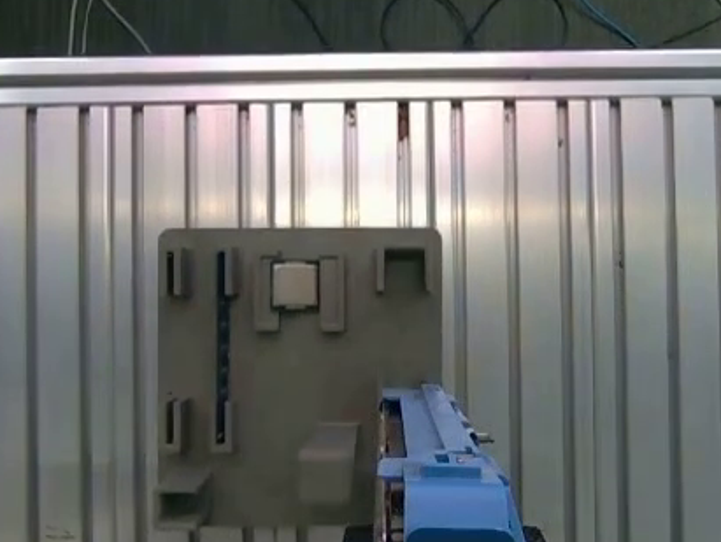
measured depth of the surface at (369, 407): 19.9 in
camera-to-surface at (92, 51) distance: 55.6 in
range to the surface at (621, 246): 20.4 in
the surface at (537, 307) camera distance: 20.3 in
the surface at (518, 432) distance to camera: 20.2 in
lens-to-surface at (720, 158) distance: 20.4 in
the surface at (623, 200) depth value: 20.3 in
